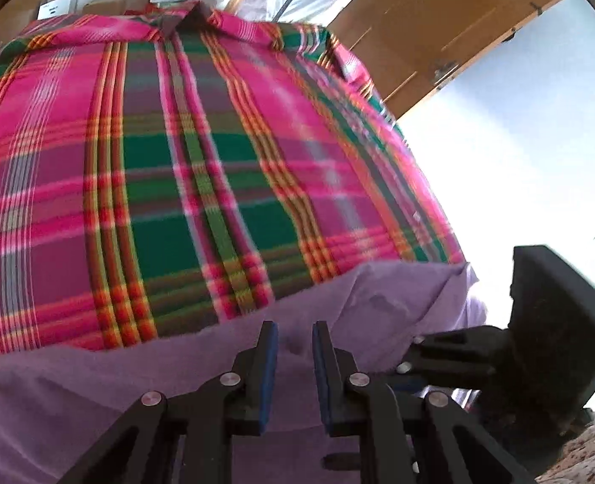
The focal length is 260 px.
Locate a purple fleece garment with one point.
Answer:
(87, 387)

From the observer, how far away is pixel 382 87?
1184 millimetres

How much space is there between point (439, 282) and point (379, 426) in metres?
0.258

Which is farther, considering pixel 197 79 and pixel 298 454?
pixel 197 79

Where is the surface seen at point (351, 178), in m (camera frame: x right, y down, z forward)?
(0.062, -0.073, 0.288)

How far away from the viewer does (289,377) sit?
0.132m

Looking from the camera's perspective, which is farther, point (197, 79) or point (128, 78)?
point (197, 79)

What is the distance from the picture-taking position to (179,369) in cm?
10.6

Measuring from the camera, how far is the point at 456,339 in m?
0.152

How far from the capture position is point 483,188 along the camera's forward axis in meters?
1.124

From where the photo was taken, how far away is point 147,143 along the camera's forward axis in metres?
0.165

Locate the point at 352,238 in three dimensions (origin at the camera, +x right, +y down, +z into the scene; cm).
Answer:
(5.0, -0.3, 23.8)

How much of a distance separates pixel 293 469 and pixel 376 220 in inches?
9.65

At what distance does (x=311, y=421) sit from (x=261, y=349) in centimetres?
7.4

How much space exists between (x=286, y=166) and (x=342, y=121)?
0.181m

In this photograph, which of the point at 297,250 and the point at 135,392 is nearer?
the point at 135,392

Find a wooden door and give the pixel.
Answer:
(447, 27)

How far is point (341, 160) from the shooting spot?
0.294 m

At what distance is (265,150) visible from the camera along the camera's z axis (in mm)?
228
